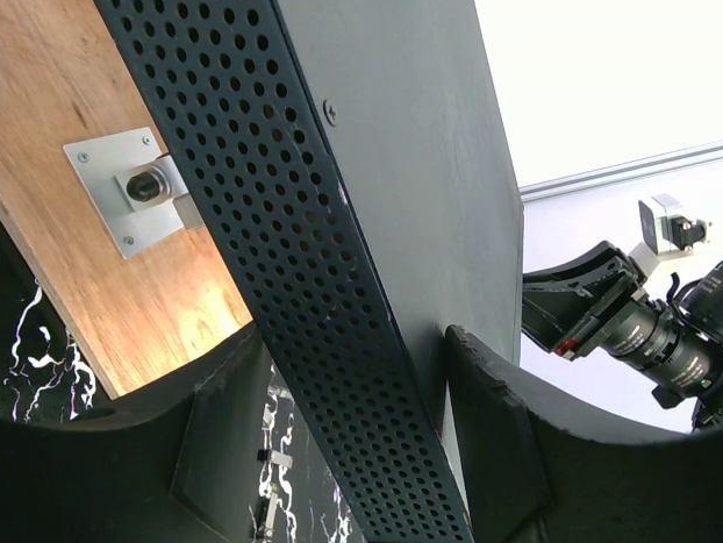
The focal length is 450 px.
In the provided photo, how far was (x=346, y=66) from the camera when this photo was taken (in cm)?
11.6

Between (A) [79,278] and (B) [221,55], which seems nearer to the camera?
(B) [221,55]

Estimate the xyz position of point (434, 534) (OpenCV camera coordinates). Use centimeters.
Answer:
(2.5, 8.9, 15.2)

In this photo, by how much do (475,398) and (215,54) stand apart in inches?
3.47

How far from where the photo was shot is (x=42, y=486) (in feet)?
0.110

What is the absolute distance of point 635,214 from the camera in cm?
88.9

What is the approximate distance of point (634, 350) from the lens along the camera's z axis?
1.287 ft

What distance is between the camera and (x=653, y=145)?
2.884ft

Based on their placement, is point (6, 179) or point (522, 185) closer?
point (6, 179)

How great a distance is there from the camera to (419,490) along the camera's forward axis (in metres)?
0.143

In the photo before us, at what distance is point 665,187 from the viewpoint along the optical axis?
2.892 feet

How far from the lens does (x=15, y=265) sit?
0.324 metres

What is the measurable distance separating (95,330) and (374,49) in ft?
1.075

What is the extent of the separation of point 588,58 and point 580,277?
631 mm

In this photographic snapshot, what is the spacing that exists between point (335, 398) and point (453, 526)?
5.4 centimetres

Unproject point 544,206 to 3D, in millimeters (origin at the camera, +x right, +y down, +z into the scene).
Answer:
(394, -140, 970)

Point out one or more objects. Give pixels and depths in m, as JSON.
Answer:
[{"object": "metal bracket", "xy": [128, 190], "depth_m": 0.396}]

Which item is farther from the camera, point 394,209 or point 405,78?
point 405,78
